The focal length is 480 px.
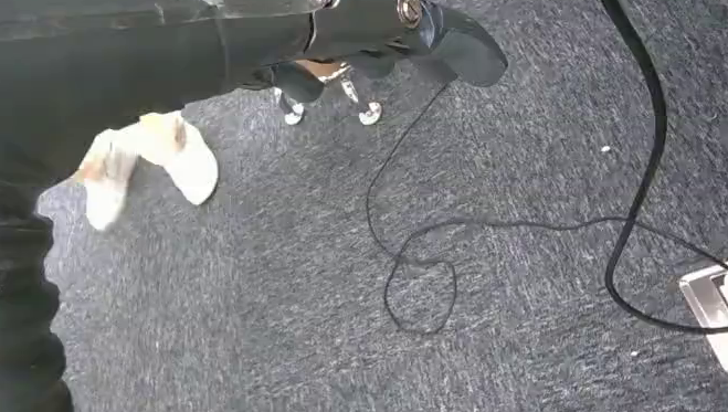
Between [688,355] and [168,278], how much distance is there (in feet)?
2.954

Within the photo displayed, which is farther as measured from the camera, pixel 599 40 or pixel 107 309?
pixel 107 309

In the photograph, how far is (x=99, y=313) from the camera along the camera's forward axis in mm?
1059

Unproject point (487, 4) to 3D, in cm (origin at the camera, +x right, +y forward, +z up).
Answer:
(22.0, 84.3, 35.7)

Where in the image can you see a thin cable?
(525, 224)

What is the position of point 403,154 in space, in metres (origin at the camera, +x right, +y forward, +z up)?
(0.068, 0.810, 0.088)

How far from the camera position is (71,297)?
114.2cm

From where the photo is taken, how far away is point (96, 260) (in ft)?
3.763

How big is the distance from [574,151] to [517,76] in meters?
0.173

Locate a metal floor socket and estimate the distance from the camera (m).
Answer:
(725, 344), 0.469 m

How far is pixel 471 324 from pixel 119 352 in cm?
74.5

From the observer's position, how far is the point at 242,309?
33.29 inches

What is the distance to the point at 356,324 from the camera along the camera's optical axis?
718mm

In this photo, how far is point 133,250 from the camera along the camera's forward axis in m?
1.085

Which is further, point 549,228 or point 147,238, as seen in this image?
point 147,238

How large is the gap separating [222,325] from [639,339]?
66.4 centimetres

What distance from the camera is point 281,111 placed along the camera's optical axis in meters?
1.027

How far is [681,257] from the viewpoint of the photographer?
0.524 m
